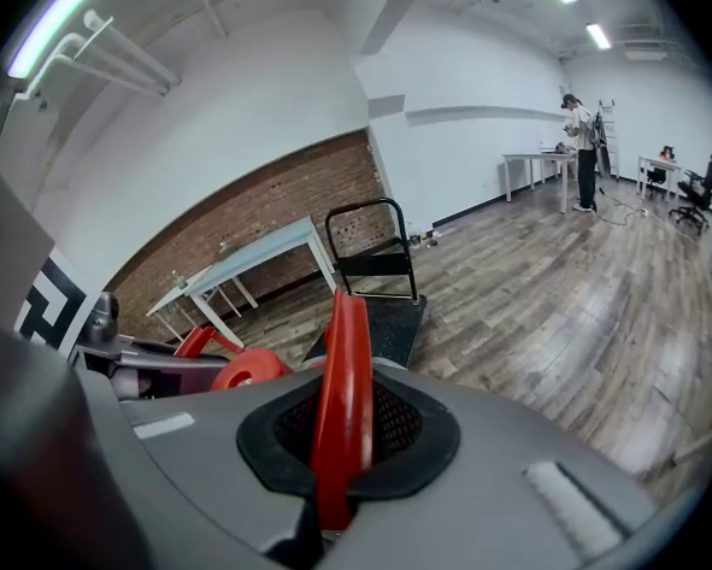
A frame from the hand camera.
Q: Tell me the distance from the camera to the point at (443, 210). Measure in meters.
A: The point at (443, 210) has a depth from the camera of 2.16 m.
Q: Tell me the distance from the camera to the point at (316, 154). Measure in meters.
A: The point at (316, 154) has a depth from the camera of 1.57 m.
Q: Tell me the distance from the camera to the point at (501, 280). Measure in meters.
A: The point at (501, 280) has a depth from the camera of 1.17 m.
